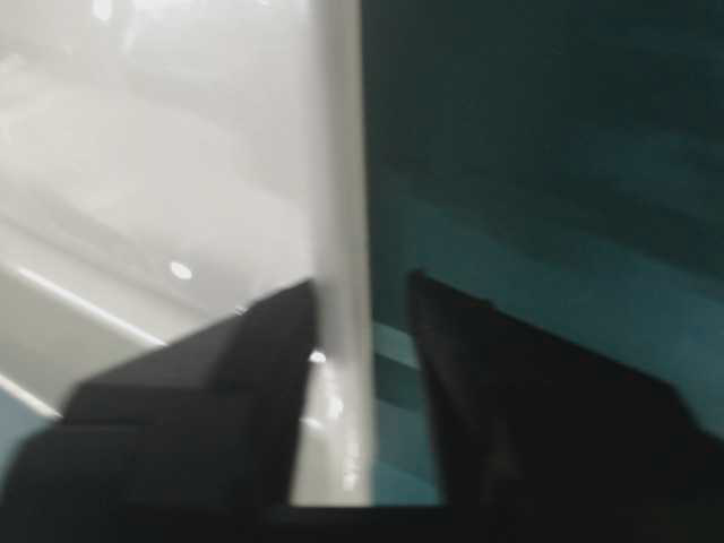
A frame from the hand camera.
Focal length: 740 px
- pixel (454, 83) z-depth: 0.168 m
- pixel (439, 42) depth: 0.165 m
- viewer distance to pixel (628, 335): 0.174 m
- pixel (649, 210) / pixel (672, 28) distance: 0.038 m
